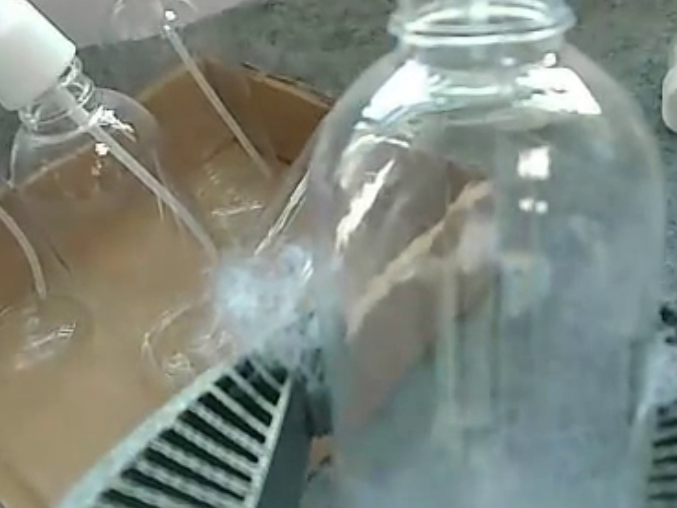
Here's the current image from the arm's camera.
Input: Who's closer to the camera, point (236, 37) or point (265, 435)?
Output: point (265, 435)
Input: depth of point (45, 461)
Output: 25.9cm
Input: Which one is closer to the lens, point (159, 186) or point (260, 0), in this image?
Output: point (159, 186)
Input: Please verify whether the lens is less than 35cm from point (4, 4).
Output: yep
Input: What depth would a depth sensor at the camera report for point (111, 302)?
Output: 30.2cm
Input: Tell me the distance between point (159, 186) and point (236, 37).
Output: 20.7cm
